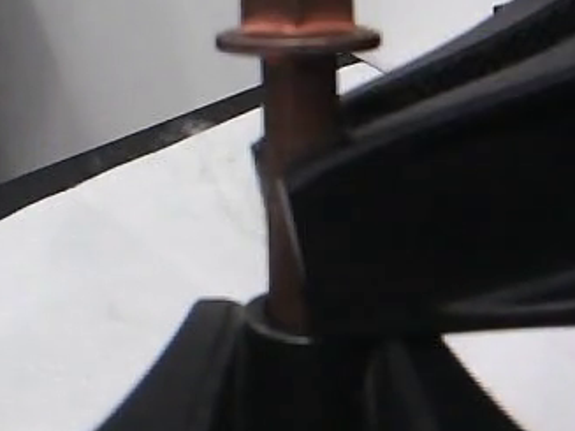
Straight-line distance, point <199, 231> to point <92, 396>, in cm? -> Roughly 17.1cm in a straight line.
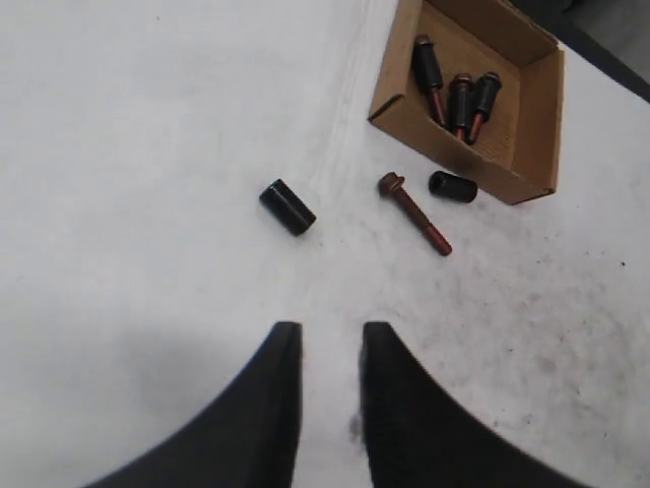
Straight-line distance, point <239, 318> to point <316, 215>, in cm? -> Roughly 8.4cm in a straight line.
